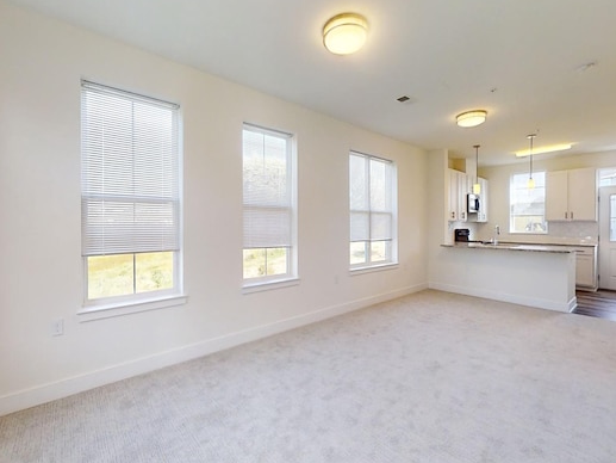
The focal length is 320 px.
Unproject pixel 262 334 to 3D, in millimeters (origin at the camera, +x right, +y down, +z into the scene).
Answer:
(-531, 1191, 3698)

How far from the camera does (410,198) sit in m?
6.13

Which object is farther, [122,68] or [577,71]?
[577,71]

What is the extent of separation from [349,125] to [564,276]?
3949 mm

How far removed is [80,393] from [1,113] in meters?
2.12

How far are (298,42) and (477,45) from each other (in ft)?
5.04

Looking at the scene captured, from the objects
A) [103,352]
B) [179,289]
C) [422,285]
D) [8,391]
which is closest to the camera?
[8,391]

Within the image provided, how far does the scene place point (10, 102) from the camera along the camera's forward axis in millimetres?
2128

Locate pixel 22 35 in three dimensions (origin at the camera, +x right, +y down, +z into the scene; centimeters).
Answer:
(-206, -141, 217)

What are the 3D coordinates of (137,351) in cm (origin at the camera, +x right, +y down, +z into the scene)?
(-150, 105, 276)

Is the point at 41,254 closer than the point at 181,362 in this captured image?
Yes

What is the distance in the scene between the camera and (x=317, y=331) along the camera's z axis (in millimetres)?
3946

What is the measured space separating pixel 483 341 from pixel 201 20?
163 inches

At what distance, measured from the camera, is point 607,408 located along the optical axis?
7.76ft

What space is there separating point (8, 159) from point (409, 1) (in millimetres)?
3001

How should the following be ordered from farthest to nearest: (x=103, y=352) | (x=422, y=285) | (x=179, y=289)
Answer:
(x=422, y=285) → (x=179, y=289) → (x=103, y=352)

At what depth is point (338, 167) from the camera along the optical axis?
464 centimetres

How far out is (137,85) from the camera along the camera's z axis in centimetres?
271

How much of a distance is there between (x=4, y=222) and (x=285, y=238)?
2628 millimetres

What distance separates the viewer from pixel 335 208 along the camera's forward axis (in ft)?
15.1

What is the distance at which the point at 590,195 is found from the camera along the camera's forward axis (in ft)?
22.2

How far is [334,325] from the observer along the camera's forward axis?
419 cm

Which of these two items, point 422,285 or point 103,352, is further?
point 422,285
